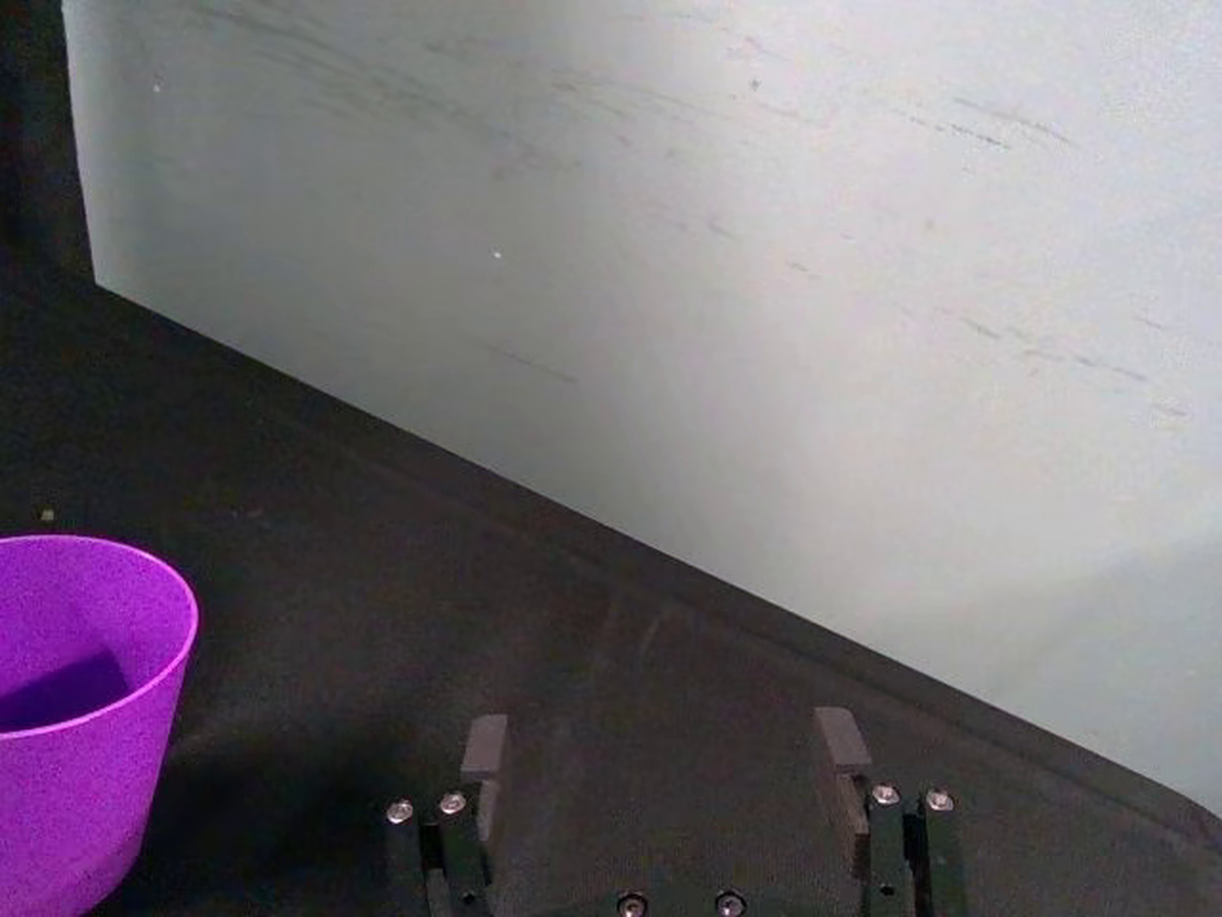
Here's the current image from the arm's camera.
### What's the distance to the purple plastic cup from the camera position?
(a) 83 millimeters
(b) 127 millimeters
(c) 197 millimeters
(c) 197 millimeters

